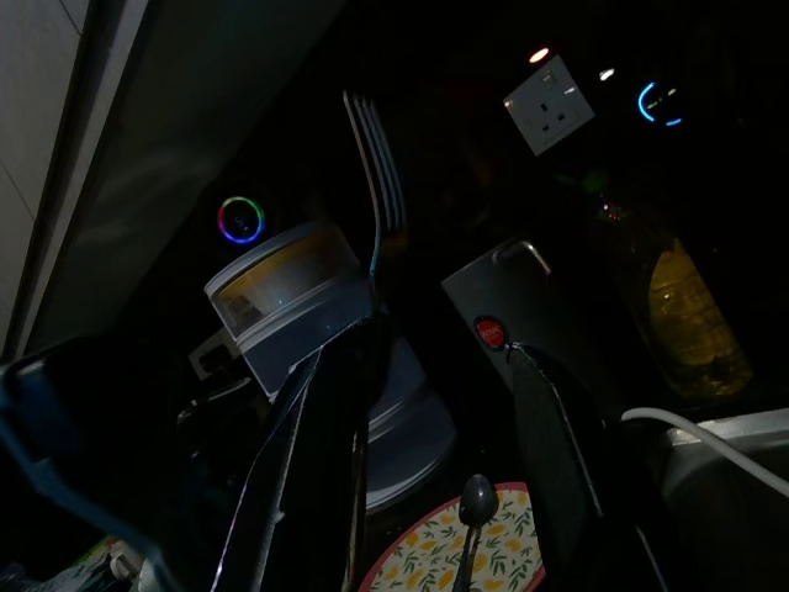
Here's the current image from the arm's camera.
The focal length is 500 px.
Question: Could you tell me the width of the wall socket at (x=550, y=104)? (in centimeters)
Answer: 7.9 cm

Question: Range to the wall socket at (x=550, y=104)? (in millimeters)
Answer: 574 mm

